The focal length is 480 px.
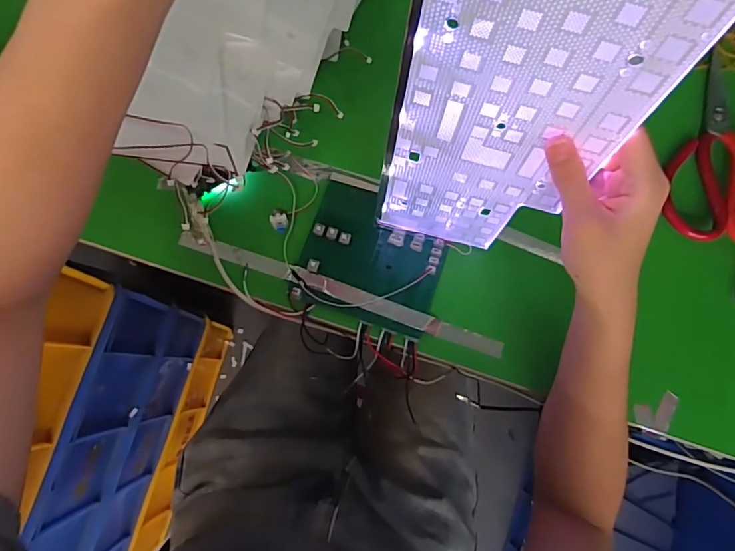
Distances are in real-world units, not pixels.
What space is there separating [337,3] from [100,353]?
46.4 centimetres

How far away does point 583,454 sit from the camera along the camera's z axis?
1.154 feet

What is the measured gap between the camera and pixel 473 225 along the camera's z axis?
0.381 metres

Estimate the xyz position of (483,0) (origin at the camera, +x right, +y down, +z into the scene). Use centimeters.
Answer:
(5.1, -12.1, 21.0)

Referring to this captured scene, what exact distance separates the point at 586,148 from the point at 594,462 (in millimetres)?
228

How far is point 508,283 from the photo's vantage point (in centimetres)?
42.1

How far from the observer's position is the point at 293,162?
41.5 centimetres

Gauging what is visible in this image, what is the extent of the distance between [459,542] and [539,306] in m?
0.269

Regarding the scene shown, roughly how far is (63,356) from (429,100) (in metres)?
0.496

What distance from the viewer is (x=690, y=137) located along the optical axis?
1.447ft

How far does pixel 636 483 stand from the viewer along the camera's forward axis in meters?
1.004

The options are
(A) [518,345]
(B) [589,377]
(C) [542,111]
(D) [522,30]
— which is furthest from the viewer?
(A) [518,345]

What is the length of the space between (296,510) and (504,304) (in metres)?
0.286

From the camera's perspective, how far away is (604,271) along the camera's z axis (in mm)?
288

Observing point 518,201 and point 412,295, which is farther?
point 412,295

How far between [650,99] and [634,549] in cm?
115.7

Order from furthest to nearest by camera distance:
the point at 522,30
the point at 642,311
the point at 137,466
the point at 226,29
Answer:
the point at 137,466
the point at 642,311
the point at 226,29
the point at 522,30

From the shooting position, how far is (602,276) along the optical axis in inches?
11.41

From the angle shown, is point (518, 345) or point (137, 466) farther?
point (137, 466)

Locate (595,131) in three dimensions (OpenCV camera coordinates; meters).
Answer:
(0.124, -0.078, 0.259)

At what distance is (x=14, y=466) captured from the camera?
0.764 ft

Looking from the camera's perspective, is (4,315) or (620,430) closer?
(4,315)

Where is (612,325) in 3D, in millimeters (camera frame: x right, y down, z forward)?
(157, 32, 306)
